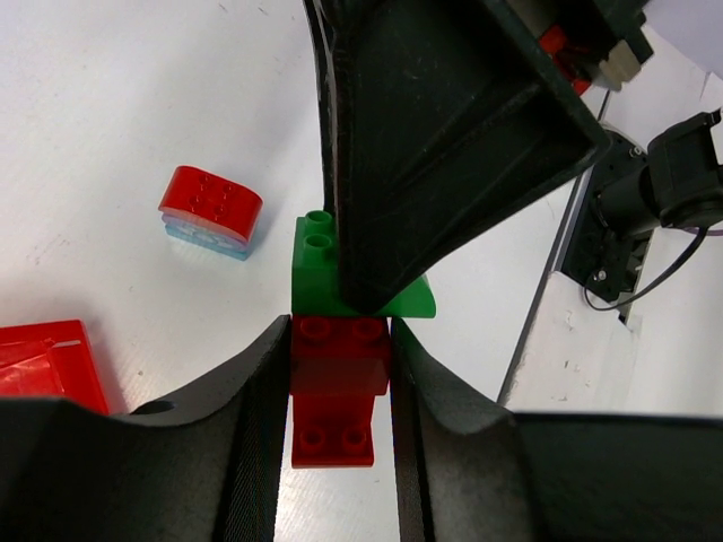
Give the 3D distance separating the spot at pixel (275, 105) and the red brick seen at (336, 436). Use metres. 0.325 metres
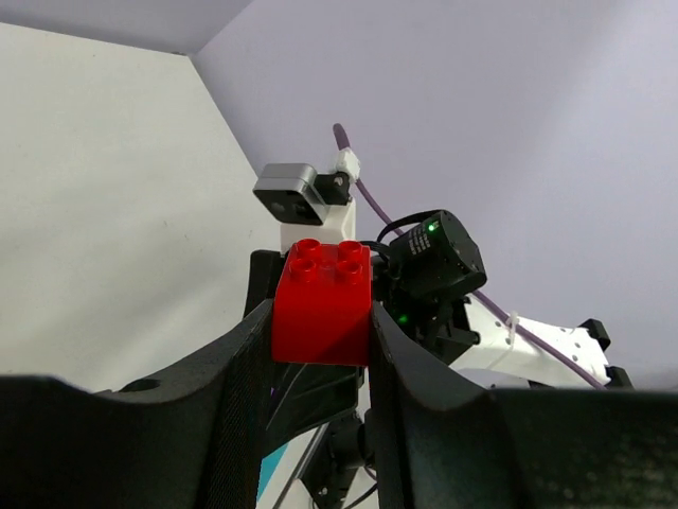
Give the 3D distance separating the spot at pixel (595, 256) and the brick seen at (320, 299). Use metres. 0.753 metres
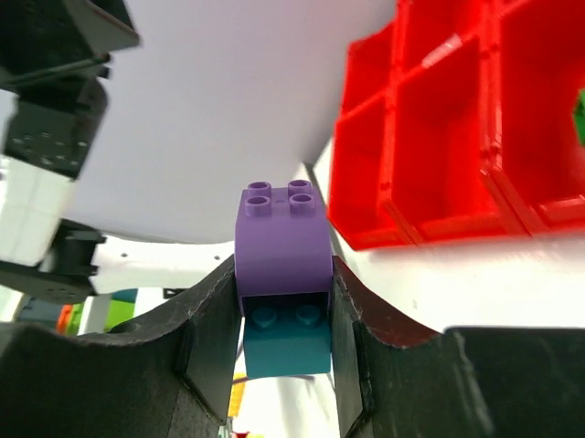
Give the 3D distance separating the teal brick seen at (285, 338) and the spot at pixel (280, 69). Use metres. 0.601 metres
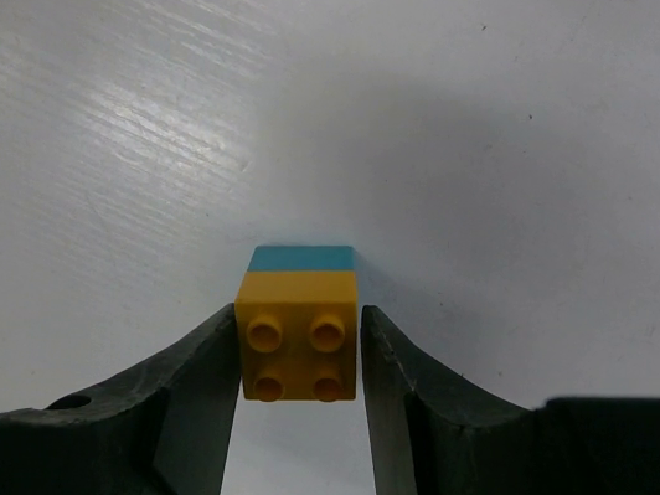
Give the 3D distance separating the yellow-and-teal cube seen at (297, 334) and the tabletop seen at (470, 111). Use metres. 0.081 metres
